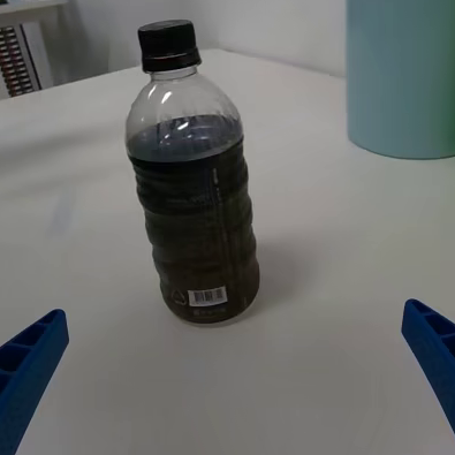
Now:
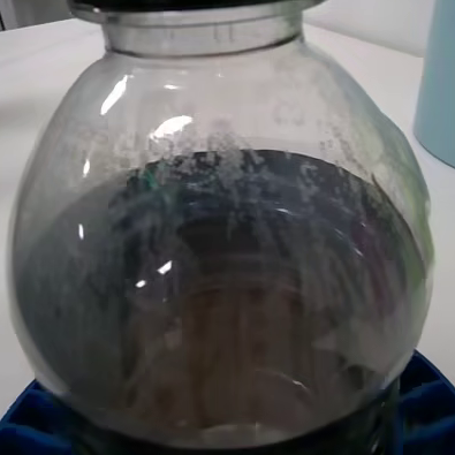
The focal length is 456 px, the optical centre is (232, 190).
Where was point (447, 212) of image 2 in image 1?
[353, 172]
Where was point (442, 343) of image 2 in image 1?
[330, 228]
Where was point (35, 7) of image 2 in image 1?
[69, 66]
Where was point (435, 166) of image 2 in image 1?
[354, 149]
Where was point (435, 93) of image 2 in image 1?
[351, 104]
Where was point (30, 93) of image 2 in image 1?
[88, 125]
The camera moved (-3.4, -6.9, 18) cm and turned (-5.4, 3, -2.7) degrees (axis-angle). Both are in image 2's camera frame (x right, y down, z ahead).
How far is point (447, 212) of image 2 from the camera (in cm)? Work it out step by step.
Same point in image 1: (353, 172)
Lens distortion: small
With the camera's turn undone = (353, 172) rotated by (5.4, -3, 2.7) degrees = (330, 134)
Disparity in x = 330 - 447 = -117 px
Pixels from centre = 330 - 232 = 98 px
Depth = (focal length * move right - pixels from centre * move ahead) / disparity = (456 * (-3.4) - 98 * 18) / (-117) = (-1550.4 - 1764) / (-117) = -3314.4 / (-117) = 28.3 cm
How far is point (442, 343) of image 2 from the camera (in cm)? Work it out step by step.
Same point in image 1: (330, 228)
Lens distortion: small
With the camera's turn undone = (330, 228) rotated by (5.4, -3, 2.7) degrees = (304, 189)
Disparity in y = 189 - 343 = -154 px
Pixels from centre = 189 - 190 = -1 px
Depth = (focal length * move down - pixels from centre * move ahead) / disparity = (456 * (-6.9) - (-1) * 18) / (-154) = (-3146.4 - (-18)) / (-154) = -3128.4 / (-154) = 20.3 cm
